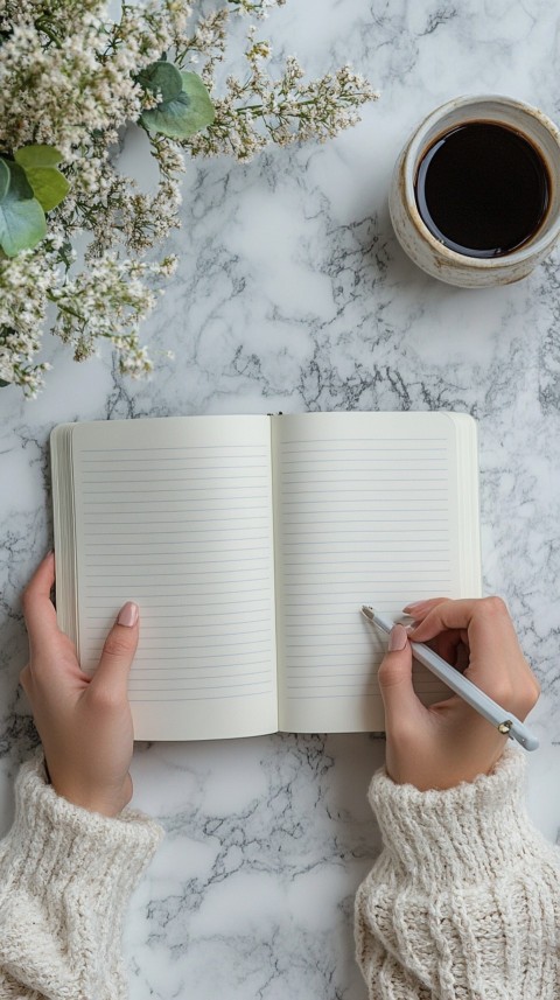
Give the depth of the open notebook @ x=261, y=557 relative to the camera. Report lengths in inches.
about 35.1 inches
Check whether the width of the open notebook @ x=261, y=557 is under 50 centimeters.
yes
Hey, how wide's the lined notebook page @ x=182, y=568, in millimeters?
about 129 millimeters
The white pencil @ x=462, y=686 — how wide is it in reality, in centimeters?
about 1.0 centimeters
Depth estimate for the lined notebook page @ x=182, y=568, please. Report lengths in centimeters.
about 88.2 centimeters
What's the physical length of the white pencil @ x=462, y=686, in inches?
about 5.4 inches
